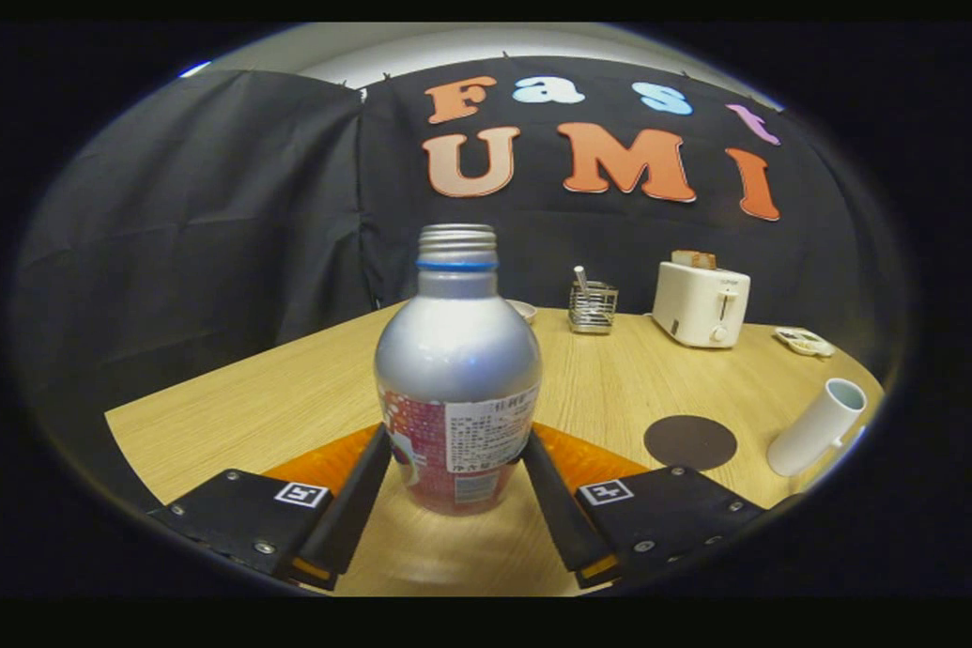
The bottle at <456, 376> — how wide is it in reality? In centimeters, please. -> 6.5 centimeters
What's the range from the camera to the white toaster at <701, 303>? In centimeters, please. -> 37.2 centimeters
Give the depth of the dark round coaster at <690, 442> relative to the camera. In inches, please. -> 7.3 inches
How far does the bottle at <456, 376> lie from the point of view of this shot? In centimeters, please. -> 10.2 centimeters
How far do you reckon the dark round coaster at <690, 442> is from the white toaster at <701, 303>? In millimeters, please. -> 315 millimeters
